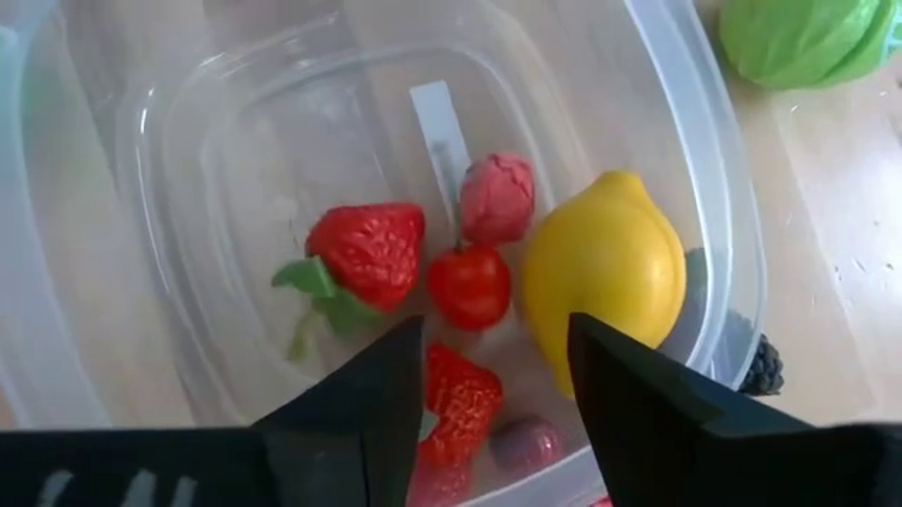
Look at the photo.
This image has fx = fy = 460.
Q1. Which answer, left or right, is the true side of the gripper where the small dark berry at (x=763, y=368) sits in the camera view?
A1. right

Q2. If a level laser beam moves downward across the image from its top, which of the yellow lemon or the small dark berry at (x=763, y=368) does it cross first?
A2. the yellow lemon

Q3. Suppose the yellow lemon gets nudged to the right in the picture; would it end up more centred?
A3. no

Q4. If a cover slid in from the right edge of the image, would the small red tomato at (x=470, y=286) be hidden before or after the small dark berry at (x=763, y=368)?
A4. after

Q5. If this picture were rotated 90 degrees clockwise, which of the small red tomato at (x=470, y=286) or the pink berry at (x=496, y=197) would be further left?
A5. the small red tomato

